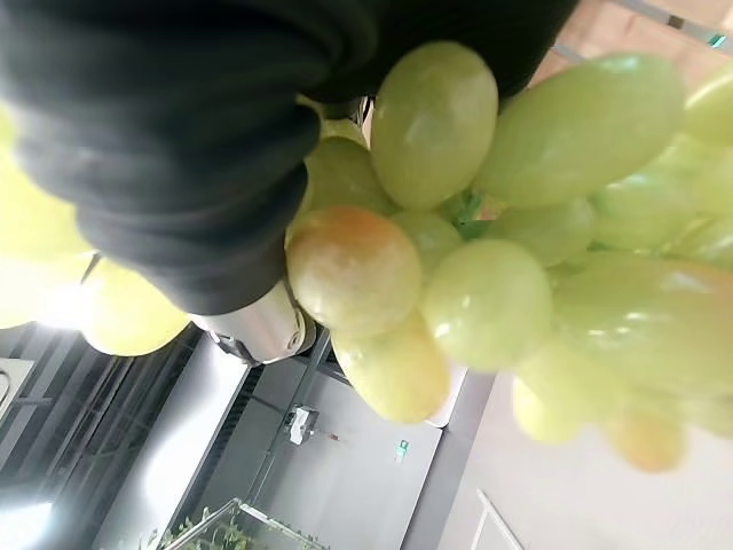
| the point at (635, 128) compared to the point at (309, 203), nearer | The point at (635, 128) |
| the point at (712, 277) compared to the point at (131, 277), nearer | The point at (712, 277) |
| the point at (72, 179) compared to the point at (515, 275), nearer | The point at (72, 179) |
| the point at (612, 63) z-depth | 61mm |
| real distance the point at (309, 203) to the point at (612, 63) | 62mm |
